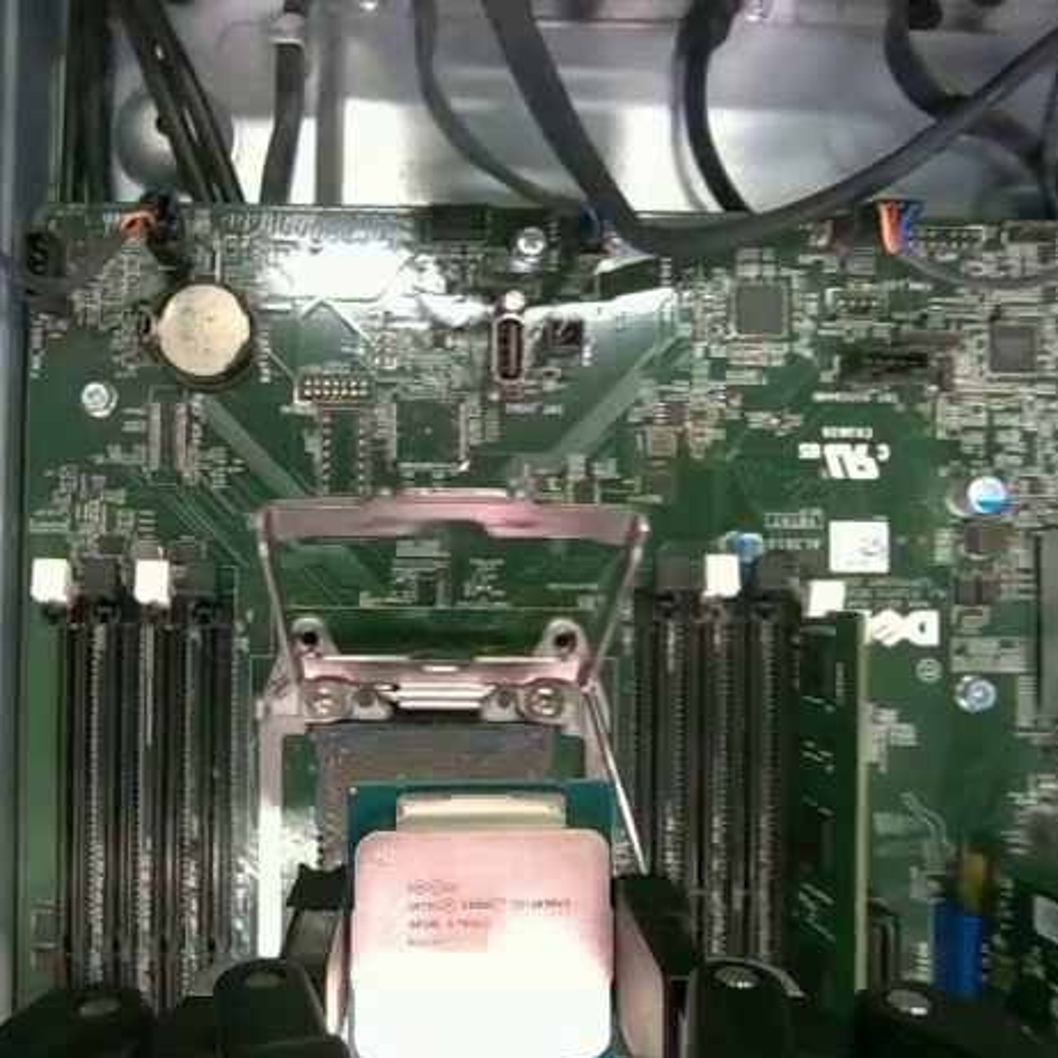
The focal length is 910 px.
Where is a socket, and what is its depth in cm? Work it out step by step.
Position in the image: (390, 743)
Opposite edges: (315, 798), (529, 724)
Size in pixels = √((529 − 315)² + (798 − 724)²) = 226 px
Real size ≈ 4.9 cm
Depth = focal length × real size ÷ size in pixels = 910 × 4.9 ÷ 226 = 19.7 cm
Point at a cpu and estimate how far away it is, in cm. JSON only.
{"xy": [484, 974], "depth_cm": 14.4}
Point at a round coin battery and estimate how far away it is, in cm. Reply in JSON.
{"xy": [207, 333], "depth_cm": 19.4}
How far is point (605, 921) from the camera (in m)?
0.14
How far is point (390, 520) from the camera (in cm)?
19.5
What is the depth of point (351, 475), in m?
0.20
